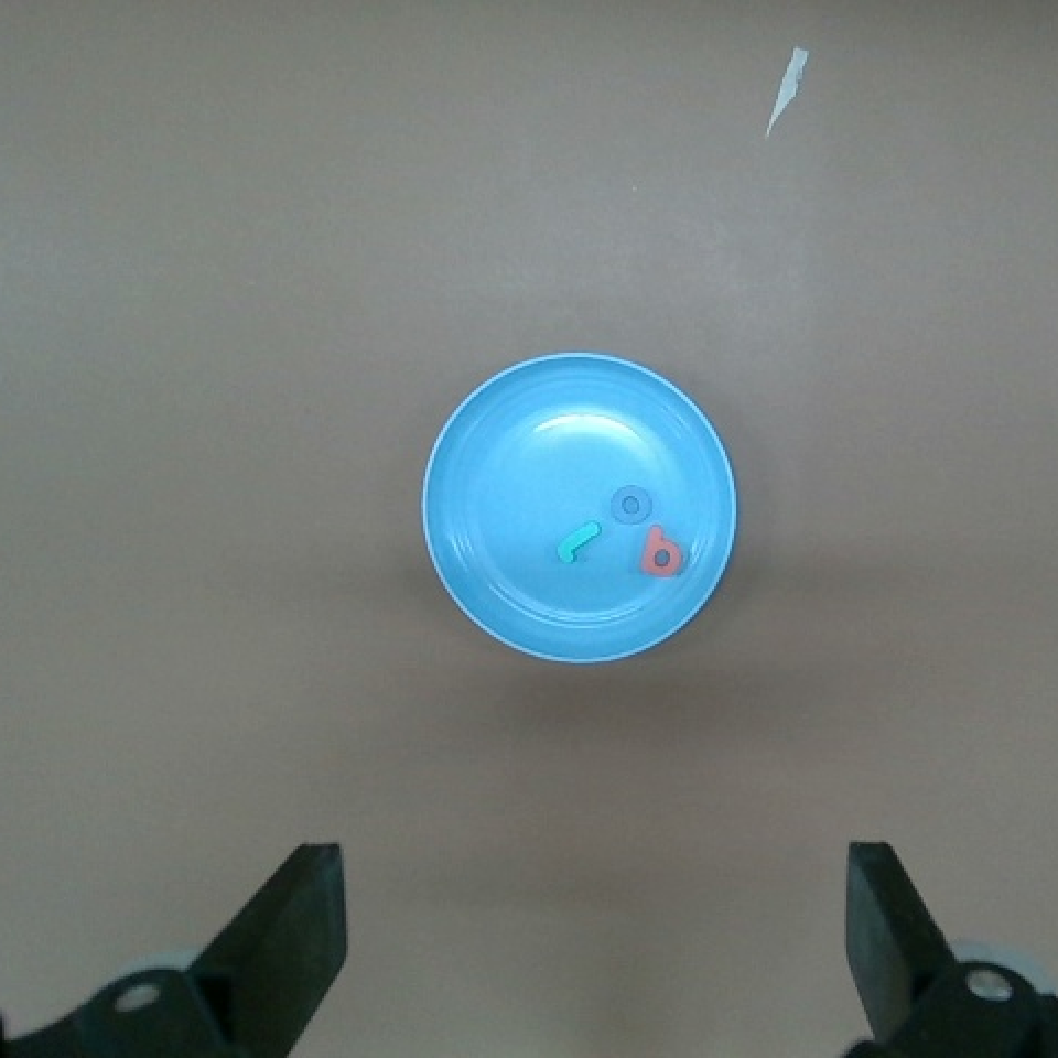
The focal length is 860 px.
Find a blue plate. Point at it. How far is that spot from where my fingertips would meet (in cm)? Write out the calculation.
Where the fingertips would meet: at (599, 861), depth: about 16.4 cm
Blue plate: at (580, 479), depth: about 55.4 cm
Forward = object depth - fingertip depth = 55.4 - 16.4 = 39.0 cm
Right of the fingertips: about -3.6 cm
Down from the fingertips: about -10.0 cm
Distance = sqrt(forward^2 + right^2 + down^2) = sqrt(39.0^2 + (-3.6)^2 + (-10.0)^2) = 40.4 cm
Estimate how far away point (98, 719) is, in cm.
58.4
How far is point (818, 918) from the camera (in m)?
0.612
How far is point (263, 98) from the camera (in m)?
0.521
